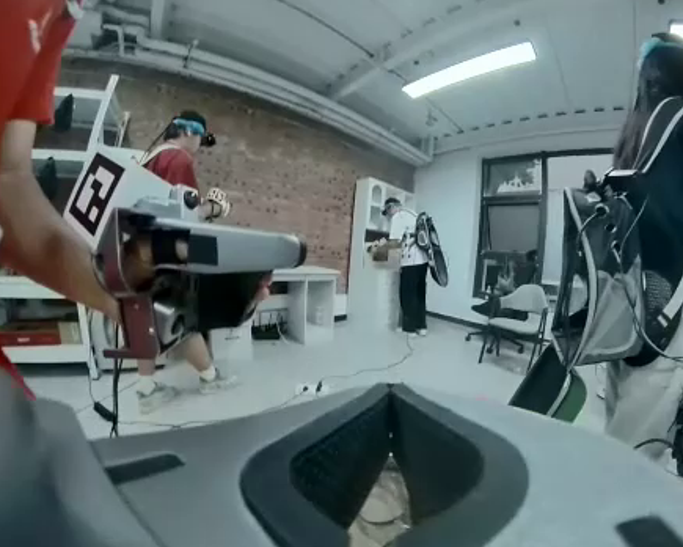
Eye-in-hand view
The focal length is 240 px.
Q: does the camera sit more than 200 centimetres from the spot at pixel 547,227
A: yes
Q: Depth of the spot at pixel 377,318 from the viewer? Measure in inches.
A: Looks like 110.2 inches.
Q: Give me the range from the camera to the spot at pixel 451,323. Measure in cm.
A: Its depth is about 308.8 centimetres.
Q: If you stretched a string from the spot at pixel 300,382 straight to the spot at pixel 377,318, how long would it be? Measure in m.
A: They're about 1.347 metres apart.
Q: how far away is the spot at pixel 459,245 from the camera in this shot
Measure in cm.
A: That's 321.8 centimetres.
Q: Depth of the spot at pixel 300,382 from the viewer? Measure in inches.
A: It's 67.4 inches away.
